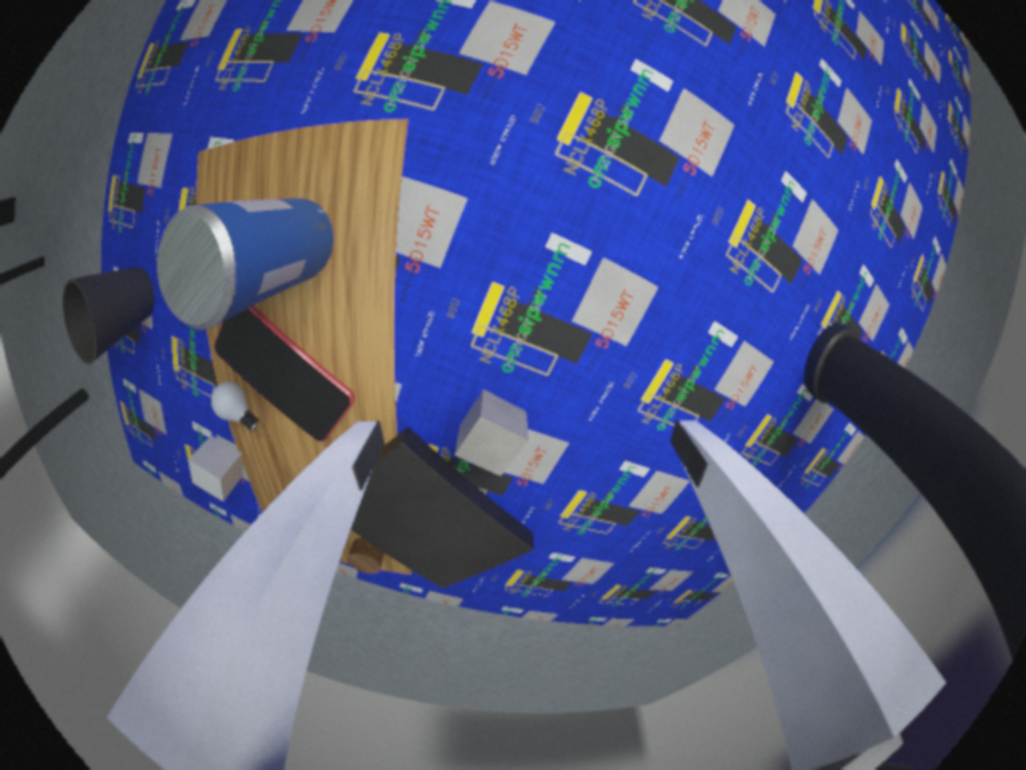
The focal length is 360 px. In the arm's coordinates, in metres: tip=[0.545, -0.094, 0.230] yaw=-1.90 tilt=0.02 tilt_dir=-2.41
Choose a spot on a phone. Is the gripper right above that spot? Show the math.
Phone: pixel (282, 372)
Spot straight below the gripper: (515, 307)
Offset right in the image ≈ -0.206 m
Offset up in the image ≈ -0.047 m
Image right, in the arm's axes = (cos(yaw), sin(yaw)) = (cos(-1.90), sin(-1.90)) = (-0.323, -0.946)
Image up, in the arm's axes = (-sin(yaw), cos(yaw)) = (0.946, -0.323)
Move = offset right · image right + offset up · image up = -0.206 · (-0.323, -0.946) + (-0.047) · (0.946, -0.323) = (0.022, 0.210) m
Goal = tip + move = (0.545, -0.094) + (0.022, 0.210) = (0.567, 0.116) m
Distance to move = √(0.022² + 0.210²) = 0.211 m
Lined up (within 0.02 m)? 0.211 ≥ 0.02, so no
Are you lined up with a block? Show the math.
Block: pixel (492, 433)
Spot straight below the gripper: (515, 307)
Offset right in the image ≈ -0.018 m
Offset up in the image ≈ -0.084 m
Image right, in the arm's axes = (cos(yaw), sin(yaw)) = (cos(-1.90), sin(-1.90)) = (-0.323, -0.946)
Image up, in the arm's axes = (-sin(yaw), cos(yaw)) = (0.946, -0.323)
Move = offset right · image right + offset up · image up = -0.018 · (-0.323, -0.946) + (-0.084) · (0.946, -0.323) = (-0.074, 0.044) m
Goal = tip + move = (0.545, -0.094) + (-0.074, 0.044) = (0.471, -0.050) m
Distance to move = √((-0.074)² + 0.044²) = 0.086 m
Lined up (within 0.02 m)? 0.086 ≥ 0.02, so no
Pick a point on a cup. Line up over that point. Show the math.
Cup: pixel (125, 316)
Spot straight below the gripper: (515, 307)
Offset right in the image ≈ -0.379 m
Offset up in the image ≈ 0.036 m (measured parallel to the ground, though from here the point appears below the landing spot)
Image right, in the arm's axes = (cos(yaw), sin(yaw)) = (cos(-1.90), sin(-1.90)) = (-0.323, -0.946)
Image up, in the arm's axes = (-sin(yaw), cos(yaw)) = (0.946, -0.323)
Move = offset right · image right + offset up · image up = -0.379 · (-0.323, -0.946) + 0.036 · (0.946, -0.323) = (0.156, 0.347) m
Goal = tip + move = (0.545, -0.094) + (0.156, 0.347) = (0.701, 0.253) m
Distance to move = √(0.156² + 0.347²) = 0.380 m
Lined up to begin with (within 0.02 m)? 0.380 ≥ 0.02, so no
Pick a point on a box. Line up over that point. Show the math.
Box: pixel (435, 515)
Spot straight below the gripper: (515, 307)
Offset right in the image ≈ -0.078 m
Offset up in the image ≈ -0.193 m
Image right, in the arm's axes = (cos(yaw), sin(yaw)) = (cos(-1.90), sin(-1.90)) = (-0.323, -0.946)
Image up, in the arm's axes = (-sin(yaw), cos(yaw)) = (0.946, -0.323)
Move = offset right · image right + offset up · image up = -0.078 · (-0.323, -0.946) + (-0.193) · (0.946, -0.323) = (-0.157, 0.136) m
Goal = tip + move = (0.545, -0.094) + (-0.157, 0.136) = (0.388, 0.042) m
Distance to move = √((-0.157)² + 0.136²) = 0.208 m
Lined up to begin with (within 0.02 m)? 0.208 ≥ 0.02, so no
